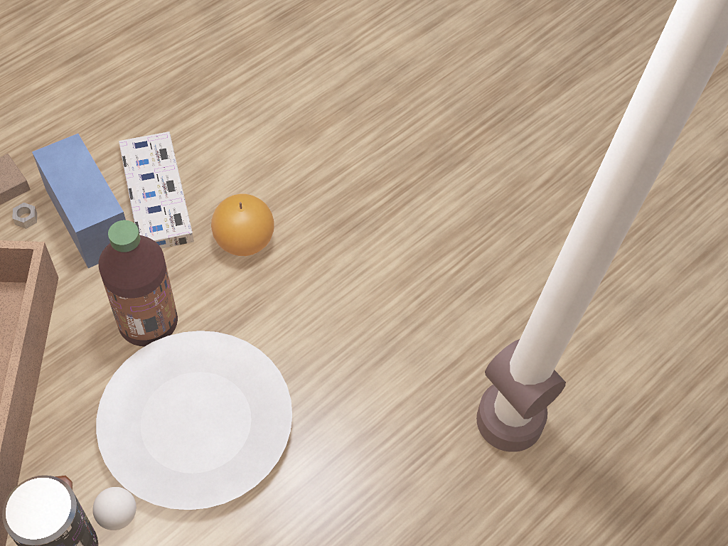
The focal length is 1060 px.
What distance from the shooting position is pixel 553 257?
127.5 cm

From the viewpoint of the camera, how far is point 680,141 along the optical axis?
1.379 metres

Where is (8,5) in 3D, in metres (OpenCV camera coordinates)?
(-0.490, -0.370, 1.468)

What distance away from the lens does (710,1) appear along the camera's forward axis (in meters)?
0.666

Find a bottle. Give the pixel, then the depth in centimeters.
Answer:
(137,285), 108.8 centimeters

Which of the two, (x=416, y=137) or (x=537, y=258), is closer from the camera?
(x=537, y=258)

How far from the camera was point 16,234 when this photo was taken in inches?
49.87

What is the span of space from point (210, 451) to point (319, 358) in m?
0.161

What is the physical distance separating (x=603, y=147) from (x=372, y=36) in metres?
0.350

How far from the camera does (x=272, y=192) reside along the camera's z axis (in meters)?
1.313

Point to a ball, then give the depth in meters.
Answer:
(114,508), 1.049 meters

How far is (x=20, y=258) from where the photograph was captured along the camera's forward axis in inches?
46.62

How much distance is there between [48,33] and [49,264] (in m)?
0.407

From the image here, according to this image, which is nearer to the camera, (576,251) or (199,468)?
(576,251)

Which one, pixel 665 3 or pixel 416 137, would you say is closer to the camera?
pixel 416 137

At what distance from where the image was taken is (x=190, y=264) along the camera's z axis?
1.253 m

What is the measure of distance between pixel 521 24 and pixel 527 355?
0.640 meters

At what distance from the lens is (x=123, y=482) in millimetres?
1088

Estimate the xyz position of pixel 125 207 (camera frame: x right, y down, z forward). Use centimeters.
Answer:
(-29.0, -8.0, 129.3)
